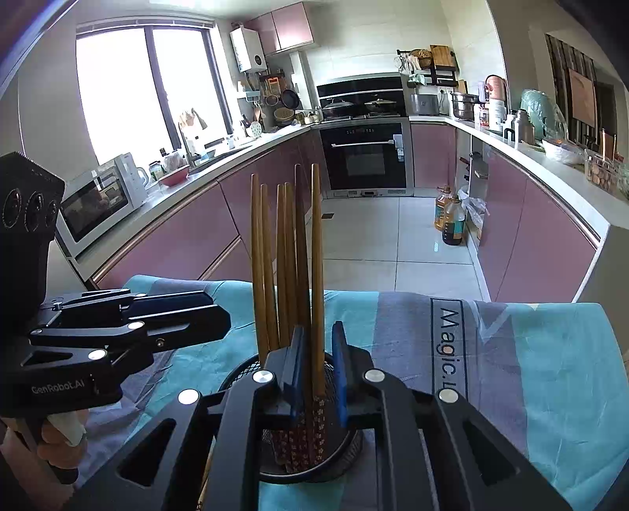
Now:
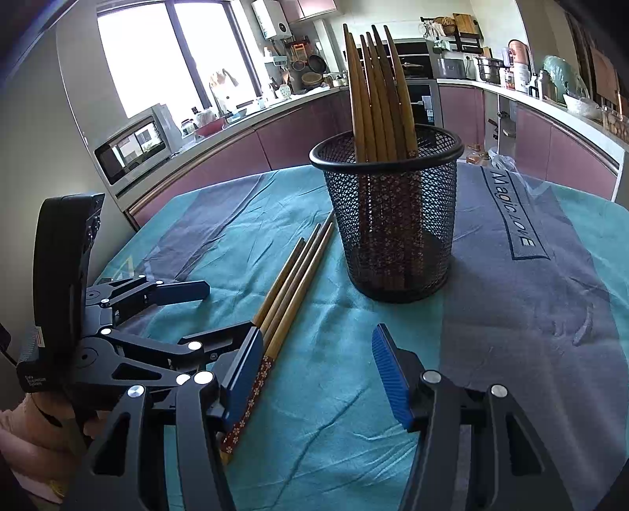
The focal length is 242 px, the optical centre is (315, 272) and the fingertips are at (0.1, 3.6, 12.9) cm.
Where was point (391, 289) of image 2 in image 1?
[294, 469]
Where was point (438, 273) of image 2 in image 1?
[344, 455]
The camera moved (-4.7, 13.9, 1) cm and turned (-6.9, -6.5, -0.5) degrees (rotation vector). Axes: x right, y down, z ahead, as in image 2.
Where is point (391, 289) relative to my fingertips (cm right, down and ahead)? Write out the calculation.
In image 1: (294, 469)
Lens distortion: too large to triangulate
Depth by eye ≈ 15.5 cm
Right of the camera ≈ 5.1 cm
Down from the camera ≈ 1.1 cm
From the fingertips = (right, down, depth) − fingertips = (5.1, 1.1, 15.5) − (0.1, 3.6, 12.9) = (5.0, -2.5, 2.6) cm
Between the fingers? no
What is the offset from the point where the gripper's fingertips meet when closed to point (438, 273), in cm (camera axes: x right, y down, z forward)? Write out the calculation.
In image 1: (344, 455)
Lens distortion: too large to triangulate
Depth by eye ≈ 14.8 cm
Right of the camera ≈ 8.3 cm
Down from the camera ≈ 0.1 cm
From the fingertips = (right, down, depth) − fingertips = (8.3, 0.1, 14.8) − (0.1, 3.6, 12.9) = (8.2, -3.5, 1.9) cm
Between the fingers? no
